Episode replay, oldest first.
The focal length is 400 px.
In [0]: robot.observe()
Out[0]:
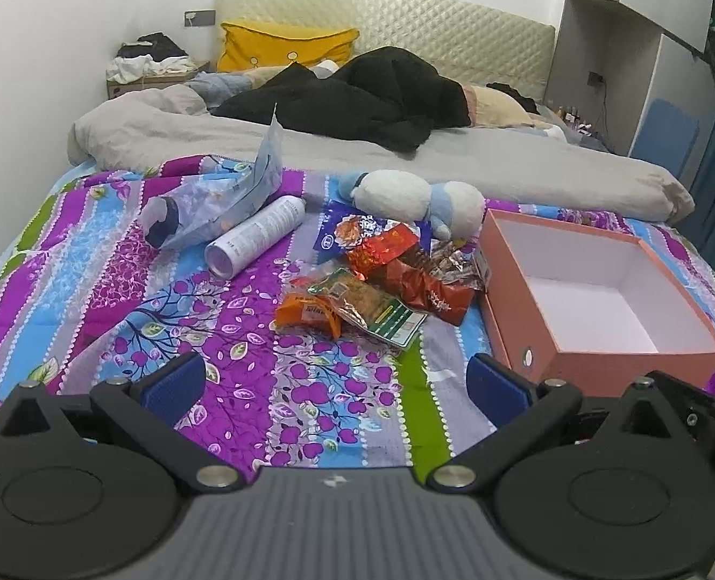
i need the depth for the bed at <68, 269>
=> 49.4 cm
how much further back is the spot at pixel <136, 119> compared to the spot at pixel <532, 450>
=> 70.4 cm
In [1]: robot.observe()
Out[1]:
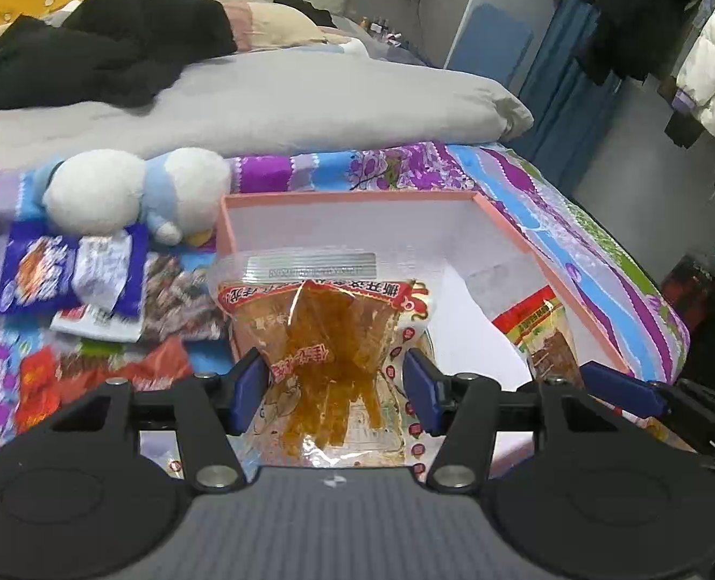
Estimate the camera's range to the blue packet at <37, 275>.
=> 31.1 cm
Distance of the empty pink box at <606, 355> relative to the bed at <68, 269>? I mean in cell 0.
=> 71.2 cm
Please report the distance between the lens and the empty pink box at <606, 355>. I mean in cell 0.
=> 35.7 cm
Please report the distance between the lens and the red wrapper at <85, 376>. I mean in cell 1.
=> 27.9 cm
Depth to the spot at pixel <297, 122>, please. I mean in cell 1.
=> 62.0 cm
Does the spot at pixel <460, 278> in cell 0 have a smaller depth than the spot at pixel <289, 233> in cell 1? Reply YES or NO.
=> NO
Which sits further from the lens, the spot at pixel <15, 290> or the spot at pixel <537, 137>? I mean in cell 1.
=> the spot at pixel <537, 137>
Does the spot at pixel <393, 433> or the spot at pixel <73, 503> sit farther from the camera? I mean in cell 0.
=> the spot at pixel <393, 433>
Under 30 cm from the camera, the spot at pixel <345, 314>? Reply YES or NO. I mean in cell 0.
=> NO
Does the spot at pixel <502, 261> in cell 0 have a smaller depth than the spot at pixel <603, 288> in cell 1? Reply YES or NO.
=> YES
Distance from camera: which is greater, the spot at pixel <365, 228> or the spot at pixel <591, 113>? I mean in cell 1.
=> the spot at pixel <591, 113>
